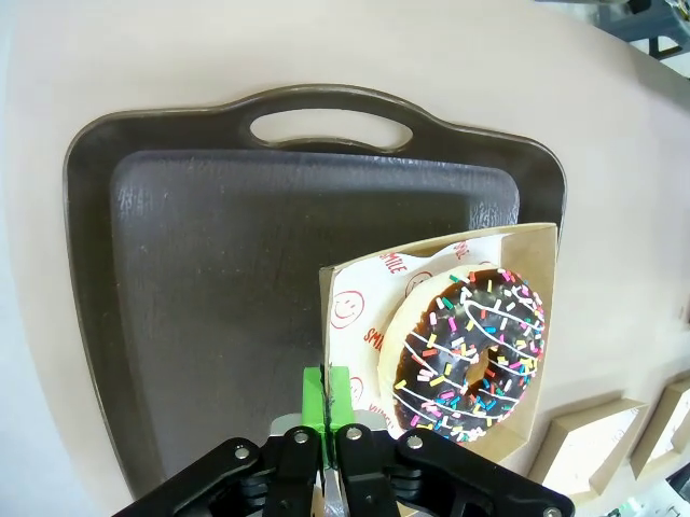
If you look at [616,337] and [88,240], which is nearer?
[88,240]

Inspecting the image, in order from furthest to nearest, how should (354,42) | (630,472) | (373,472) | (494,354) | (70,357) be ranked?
(630,472) → (70,357) → (354,42) → (494,354) → (373,472)

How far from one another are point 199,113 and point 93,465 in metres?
0.285

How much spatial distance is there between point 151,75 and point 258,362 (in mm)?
182

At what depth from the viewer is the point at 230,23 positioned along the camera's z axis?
178 mm

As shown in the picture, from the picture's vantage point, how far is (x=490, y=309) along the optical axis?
0.524ft

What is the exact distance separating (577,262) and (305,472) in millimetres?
259

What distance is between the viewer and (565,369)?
287 mm

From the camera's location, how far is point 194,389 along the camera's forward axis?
0.764 feet

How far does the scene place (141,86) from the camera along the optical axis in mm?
180

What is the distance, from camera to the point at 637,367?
31.3 cm

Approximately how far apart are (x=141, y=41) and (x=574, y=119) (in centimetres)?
27.9

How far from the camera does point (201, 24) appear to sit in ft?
0.576

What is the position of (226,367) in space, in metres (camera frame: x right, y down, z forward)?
(-0.074, 0.066, 0.232)

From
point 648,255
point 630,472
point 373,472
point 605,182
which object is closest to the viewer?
point 373,472

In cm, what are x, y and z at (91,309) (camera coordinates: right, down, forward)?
(-14.4, 2.7, 18.9)

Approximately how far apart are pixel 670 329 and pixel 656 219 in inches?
5.54

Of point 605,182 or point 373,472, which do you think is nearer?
point 373,472

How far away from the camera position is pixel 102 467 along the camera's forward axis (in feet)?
0.800

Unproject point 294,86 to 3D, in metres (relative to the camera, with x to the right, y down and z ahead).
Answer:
(-0.022, -0.080, 0.163)

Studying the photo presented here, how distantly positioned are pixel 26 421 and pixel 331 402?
288mm

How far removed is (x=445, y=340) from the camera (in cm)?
15.5

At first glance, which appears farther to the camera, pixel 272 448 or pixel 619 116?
pixel 619 116
